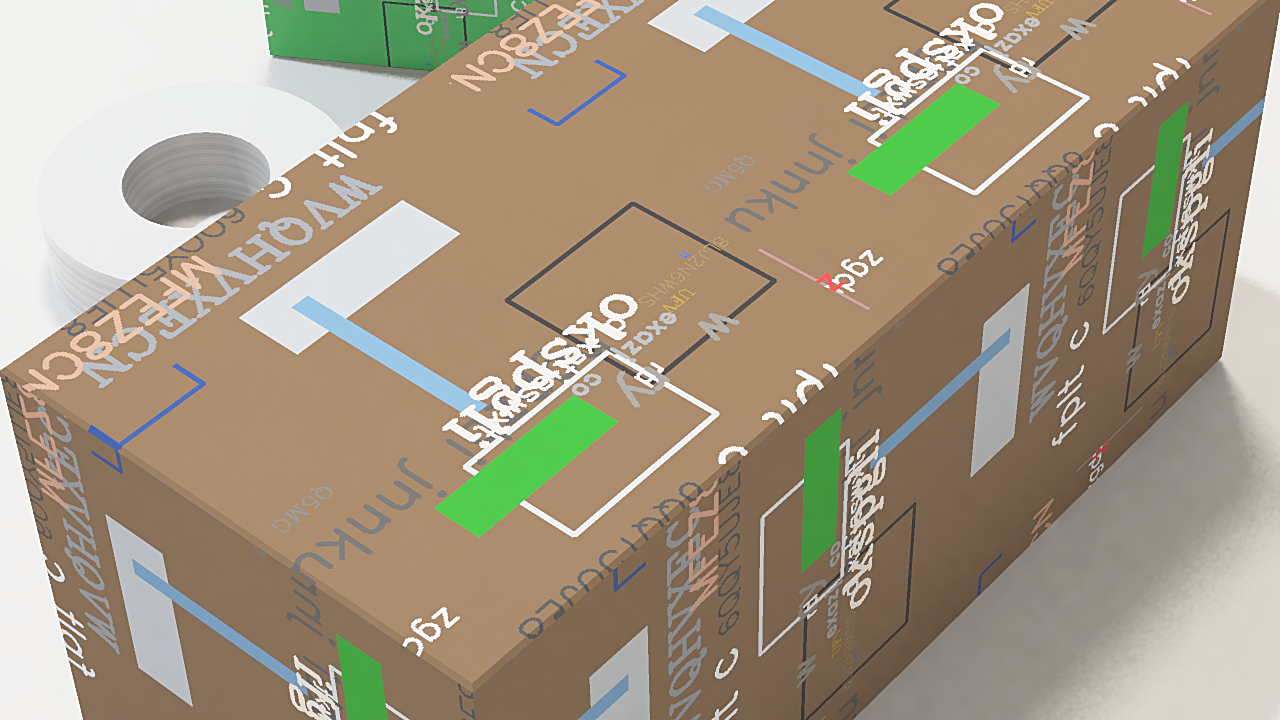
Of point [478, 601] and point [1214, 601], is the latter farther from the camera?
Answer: yes
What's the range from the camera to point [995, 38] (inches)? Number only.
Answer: 20.4
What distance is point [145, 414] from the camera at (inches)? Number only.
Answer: 17.8
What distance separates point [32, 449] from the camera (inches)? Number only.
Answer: 18.4
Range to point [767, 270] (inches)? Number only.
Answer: 18.6
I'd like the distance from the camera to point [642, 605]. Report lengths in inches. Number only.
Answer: 17.3
